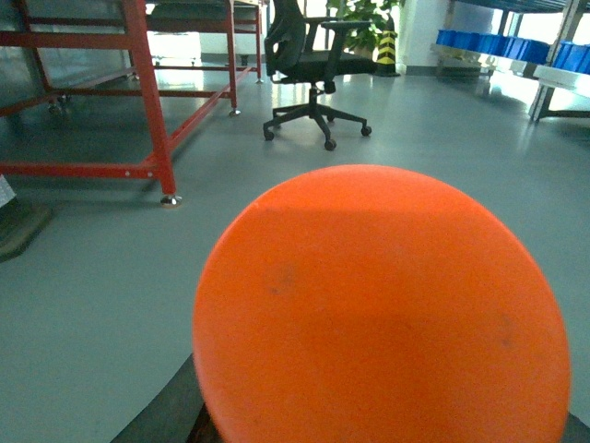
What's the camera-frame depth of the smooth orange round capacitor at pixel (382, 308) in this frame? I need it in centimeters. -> 6.5
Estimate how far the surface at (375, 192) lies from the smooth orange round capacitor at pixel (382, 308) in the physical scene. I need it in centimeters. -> 2.5
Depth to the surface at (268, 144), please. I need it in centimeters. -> 202.9
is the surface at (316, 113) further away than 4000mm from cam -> no
